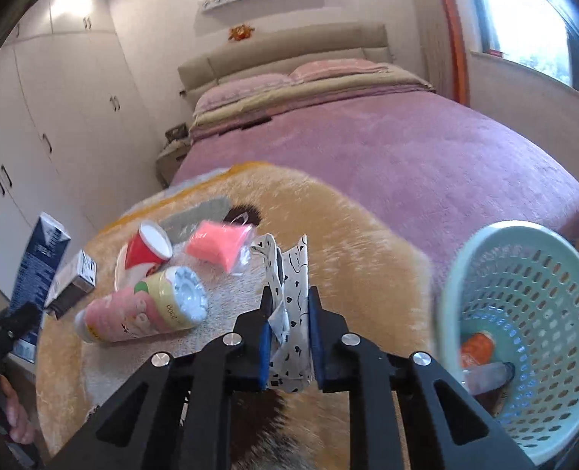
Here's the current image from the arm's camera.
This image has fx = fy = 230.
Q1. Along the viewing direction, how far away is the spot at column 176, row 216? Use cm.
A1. 29.8cm.

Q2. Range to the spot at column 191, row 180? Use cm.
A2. 37.9cm.

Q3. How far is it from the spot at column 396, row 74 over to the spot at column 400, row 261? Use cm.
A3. 176.6cm.

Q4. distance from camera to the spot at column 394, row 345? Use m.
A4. 0.129m.

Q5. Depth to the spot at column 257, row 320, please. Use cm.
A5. 8.9cm.

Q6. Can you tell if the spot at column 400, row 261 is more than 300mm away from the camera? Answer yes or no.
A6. No.

